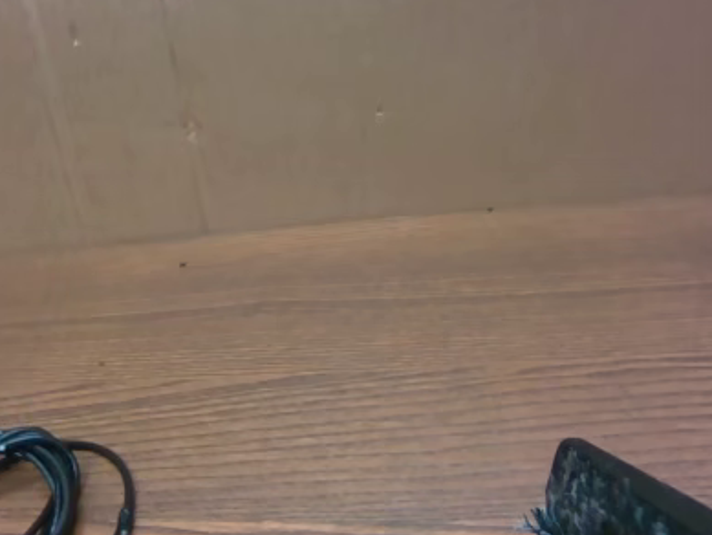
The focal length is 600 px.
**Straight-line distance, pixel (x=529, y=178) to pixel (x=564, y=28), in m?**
0.141 m

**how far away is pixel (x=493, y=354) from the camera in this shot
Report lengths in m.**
0.420 m

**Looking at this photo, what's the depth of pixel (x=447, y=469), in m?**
0.334 m

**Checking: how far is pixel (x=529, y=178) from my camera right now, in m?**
0.621 m

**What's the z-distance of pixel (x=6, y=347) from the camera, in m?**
0.472 m

